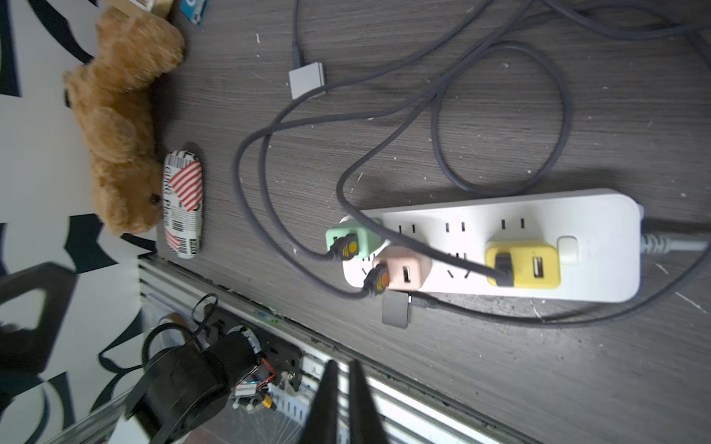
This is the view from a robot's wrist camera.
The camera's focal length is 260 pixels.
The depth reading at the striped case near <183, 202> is 392 millimetres.
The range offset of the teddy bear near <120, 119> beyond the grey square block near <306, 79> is 57 millimetres.
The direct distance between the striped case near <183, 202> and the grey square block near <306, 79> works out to 263 millimetres.
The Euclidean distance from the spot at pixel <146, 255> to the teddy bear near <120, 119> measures 310 millimetres.
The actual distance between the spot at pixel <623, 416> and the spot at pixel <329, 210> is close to 314 millimetres.
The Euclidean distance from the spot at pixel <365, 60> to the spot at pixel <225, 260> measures 336 millimetres.
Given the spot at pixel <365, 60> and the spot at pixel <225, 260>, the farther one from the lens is the spot at pixel <225, 260>.
